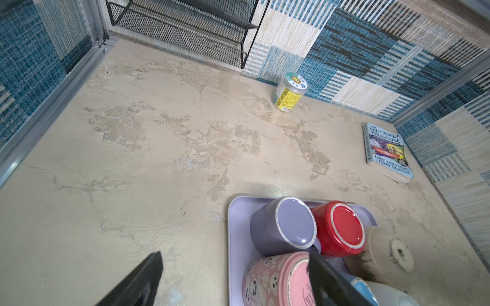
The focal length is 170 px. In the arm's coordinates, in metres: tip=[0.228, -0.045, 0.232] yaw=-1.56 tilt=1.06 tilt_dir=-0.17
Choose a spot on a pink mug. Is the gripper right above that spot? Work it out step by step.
Pink mug: at (276, 278)
Where the gripper would land: (190, 258)
Gap right in the image ≈ 0.091 m
Gap up in the image ≈ -0.023 m
Image right, in the arm's axes = (cos(yaw), sin(yaw)) = (cos(-1.56), sin(-1.56)) = (0.011, -1.000)
Image up, in the arm's axes = (-sin(yaw), cos(yaw)) = (1.000, 0.011)
Move = gap right · image right + gap up · image up = 0.091 · (0.011, -1.000) + (-0.023) · (1.000, 0.011) = (-0.022, -0.091) m
Goal = tip + move = (0.228, -0.045) + (-0.022, -0.091) = (0.206, -0.136) m
Length of the move = √((-0.022)² + (-0.091)²) = 0.094 m
Lined up (within 0.02 m)? 0.094 ≥ 0.02, so no
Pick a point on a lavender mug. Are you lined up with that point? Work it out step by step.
Lavender mug: at (283, 224)
Where the gripper would land: (190, 258)
Gap right in the image ≈ 0.125 m
Gap up in the image ≈ 0.038 m
Image right, in the arm's axes = (cos(yaw), sin(yaw)) = (cos(-1.56), sin(-1.56)) = (0.011, -1.000)
Image up, in the arm's axes = (-sin(yaw), cos(yaw)) = (1.000, 0.011)
Move = gap right · image right + gap up · image up = 0.125 · (0.011, -1.000) + 0.038 · (1.000, 0.011) = (0.039, -0.125) m
Goal = tip + move = (0.228, -0.045) + (0.039, -0.125) = (0.267, -0.170) m
Length of the move = √(0.039² + (-0.125)²) = 0.131 m
Lined up (within 0.02 m)? 0.131 ≥ 0.02, so no
